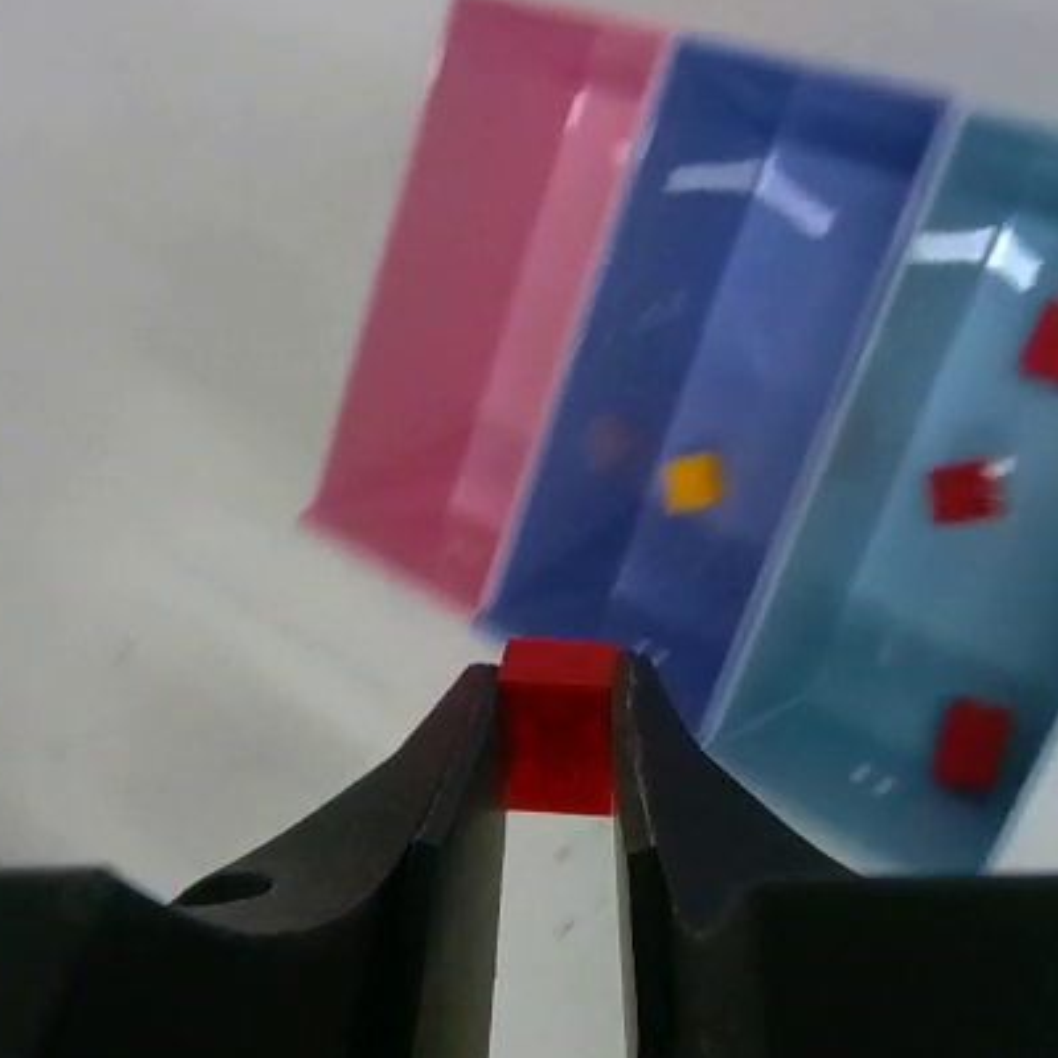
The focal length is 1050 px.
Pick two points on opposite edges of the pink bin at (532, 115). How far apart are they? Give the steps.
True size ≈ 16.5 cm
Edge pixels: (399, 569), (565, 9)
Apparent size = sqrt((565 - 399)^2 + (569 - 9)^2) = 584 px
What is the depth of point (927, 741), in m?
0.30
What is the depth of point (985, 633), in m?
0.29
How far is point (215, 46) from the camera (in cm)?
44.0
